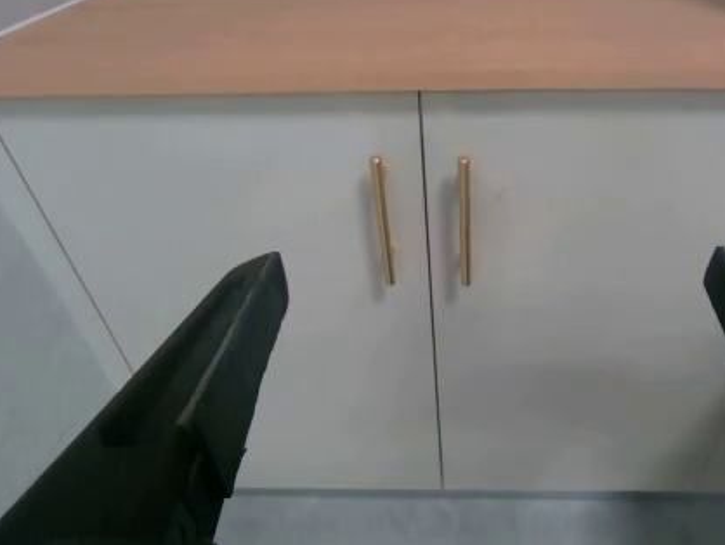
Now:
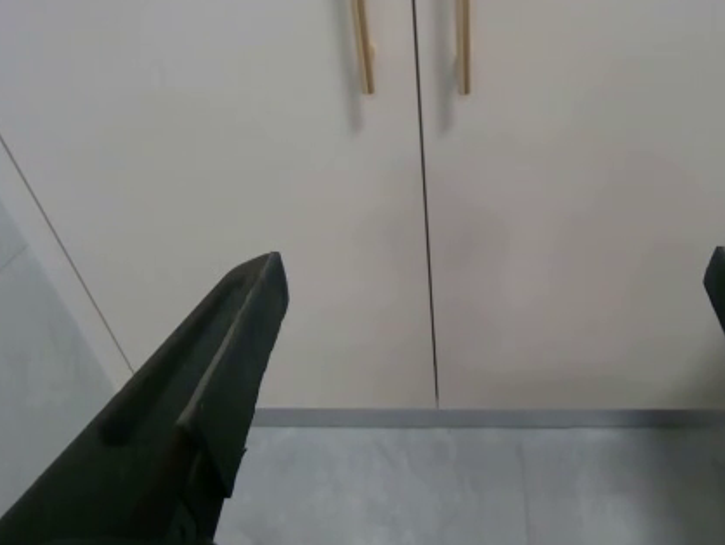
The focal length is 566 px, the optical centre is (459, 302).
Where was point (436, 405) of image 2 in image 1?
[440, 485]
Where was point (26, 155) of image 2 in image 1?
[110, 311]
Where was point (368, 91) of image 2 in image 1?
[390, 281]
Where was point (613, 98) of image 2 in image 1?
[586, 278]
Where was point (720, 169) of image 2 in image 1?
[676, 325]
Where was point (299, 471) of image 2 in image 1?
[322, 536]
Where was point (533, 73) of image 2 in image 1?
[522, 262]
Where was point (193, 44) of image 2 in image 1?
[250, 241]
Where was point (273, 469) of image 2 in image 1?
[300, 534]
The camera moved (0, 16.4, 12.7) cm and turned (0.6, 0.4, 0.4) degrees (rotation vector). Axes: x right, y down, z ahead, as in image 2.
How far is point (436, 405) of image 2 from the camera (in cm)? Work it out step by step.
Same point in image 1: (440, 485)
Lens distortion: small
Corrected for the turn = (440, 485) rotated by (-0.6, -0.4, -0.4) degrees = (437, 492)
Disparity in y = 492 - 405 = 87 px
Pixels from centre = 492 - 302 = 190 px
Depth = (focal length * move down - pixels from centre * move ahead) / disparity = (566 * 16.4 - 190 * 12.7) / 87 = (9282.4 - 2413) / 87 = 6869.4 / 87 = 79.0 cm
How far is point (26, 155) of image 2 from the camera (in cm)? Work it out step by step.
Same point in image 1: (110, 311)
Lens distortion: too large to triangulate
Depth ≈ 53.7 cm
